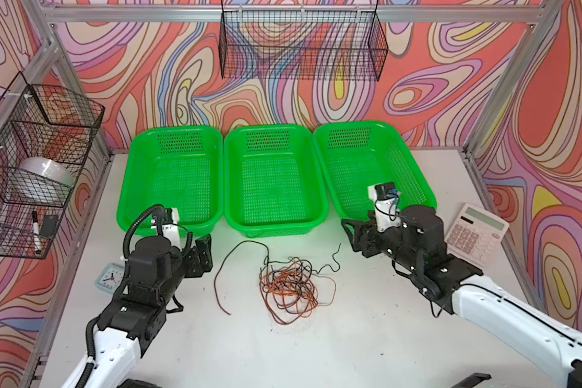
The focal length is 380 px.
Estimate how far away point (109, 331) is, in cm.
54.4
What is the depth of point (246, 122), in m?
1.209
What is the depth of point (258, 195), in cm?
111.5
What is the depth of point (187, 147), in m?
1.202
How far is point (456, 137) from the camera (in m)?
1.278
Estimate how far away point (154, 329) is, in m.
0.583
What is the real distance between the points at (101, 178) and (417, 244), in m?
0.981
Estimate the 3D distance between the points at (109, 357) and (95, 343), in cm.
3.3
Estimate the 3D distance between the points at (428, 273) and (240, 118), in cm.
75.8
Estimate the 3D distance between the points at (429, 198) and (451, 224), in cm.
10.9
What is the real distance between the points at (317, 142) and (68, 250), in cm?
76.2
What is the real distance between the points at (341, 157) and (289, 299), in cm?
50.4
